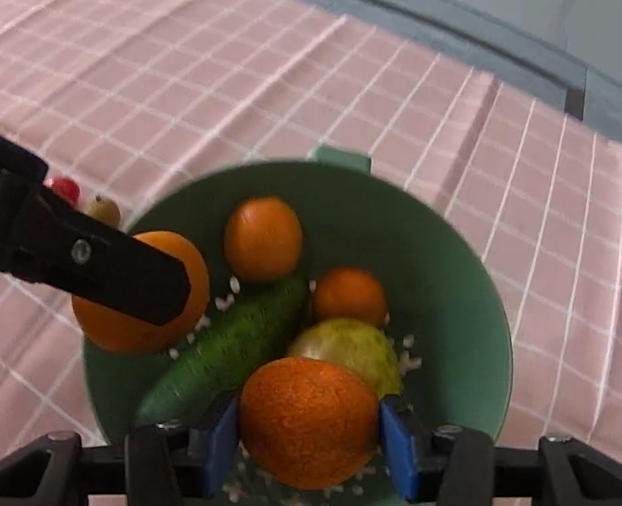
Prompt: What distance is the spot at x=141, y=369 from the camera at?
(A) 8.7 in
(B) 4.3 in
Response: A

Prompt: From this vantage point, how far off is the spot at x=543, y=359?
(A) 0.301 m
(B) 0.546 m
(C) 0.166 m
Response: A

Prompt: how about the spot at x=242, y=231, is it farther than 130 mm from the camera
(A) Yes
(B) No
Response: A

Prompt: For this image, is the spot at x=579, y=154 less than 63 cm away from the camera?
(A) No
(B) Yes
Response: B

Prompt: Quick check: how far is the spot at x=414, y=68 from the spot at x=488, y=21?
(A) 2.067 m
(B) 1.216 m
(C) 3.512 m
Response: B

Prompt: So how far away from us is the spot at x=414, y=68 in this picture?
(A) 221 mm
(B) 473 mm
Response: B

